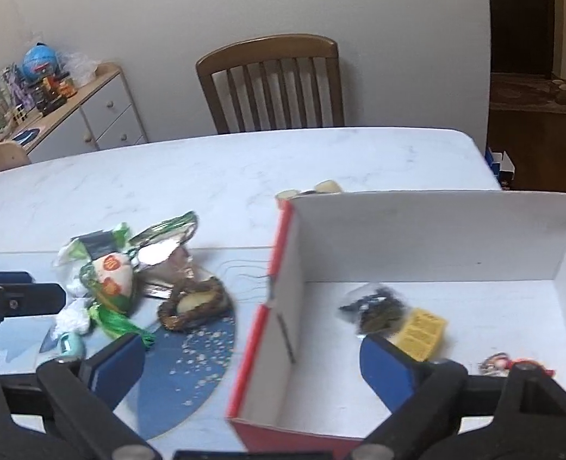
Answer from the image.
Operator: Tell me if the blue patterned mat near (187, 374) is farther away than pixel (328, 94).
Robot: no
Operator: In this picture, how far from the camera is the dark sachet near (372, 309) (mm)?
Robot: 336 millimeters
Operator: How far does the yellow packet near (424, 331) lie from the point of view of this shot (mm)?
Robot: 313 millimeters
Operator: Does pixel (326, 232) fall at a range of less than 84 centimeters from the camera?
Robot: yes
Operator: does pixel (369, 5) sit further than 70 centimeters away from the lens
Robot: yes
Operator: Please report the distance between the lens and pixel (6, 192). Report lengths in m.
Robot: 0.764 meters
